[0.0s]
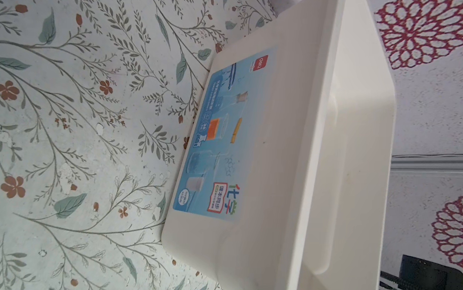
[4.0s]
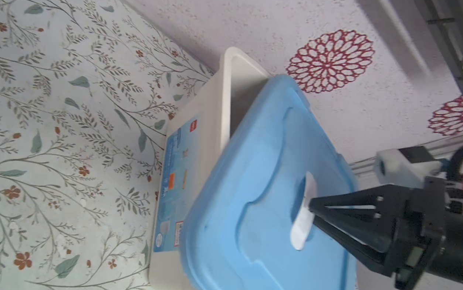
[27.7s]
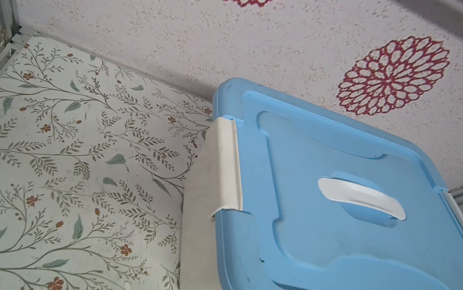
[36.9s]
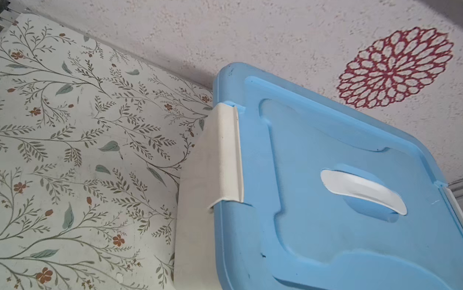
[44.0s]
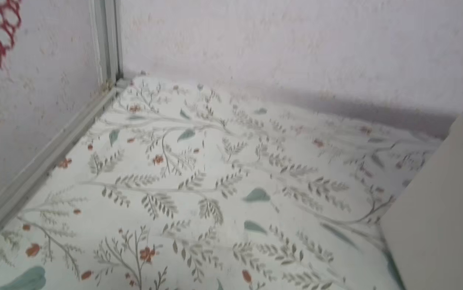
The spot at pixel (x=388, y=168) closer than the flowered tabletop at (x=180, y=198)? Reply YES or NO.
NO.

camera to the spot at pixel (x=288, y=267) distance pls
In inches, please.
Roughly 8.9 in.

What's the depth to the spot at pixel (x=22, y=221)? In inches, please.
Roughly 7.2 in.

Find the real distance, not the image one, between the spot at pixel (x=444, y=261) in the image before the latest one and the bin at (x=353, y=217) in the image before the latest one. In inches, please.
Roughly 4.5 in.

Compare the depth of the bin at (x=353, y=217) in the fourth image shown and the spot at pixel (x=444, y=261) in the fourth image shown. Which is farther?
The spot at pixel (x=444, y=261) in the fourth image shown.

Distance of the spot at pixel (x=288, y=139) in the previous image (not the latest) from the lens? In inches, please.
Roughly 10.7 in.

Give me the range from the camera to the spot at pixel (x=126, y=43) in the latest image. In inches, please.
Roughly 17.4 in.

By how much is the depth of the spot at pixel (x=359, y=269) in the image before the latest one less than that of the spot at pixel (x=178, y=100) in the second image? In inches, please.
10.6 in.

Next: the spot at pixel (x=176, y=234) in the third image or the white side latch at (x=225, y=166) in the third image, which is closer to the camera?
The white side latch at (x=225, y=166) in the third image.

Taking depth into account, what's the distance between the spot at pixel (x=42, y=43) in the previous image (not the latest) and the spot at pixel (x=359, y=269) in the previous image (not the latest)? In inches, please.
Roughly 20.5 in.

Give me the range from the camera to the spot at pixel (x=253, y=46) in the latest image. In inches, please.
Roughly 17.3 in.

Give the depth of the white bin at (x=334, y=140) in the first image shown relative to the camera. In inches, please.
Roughly 16.9 in.

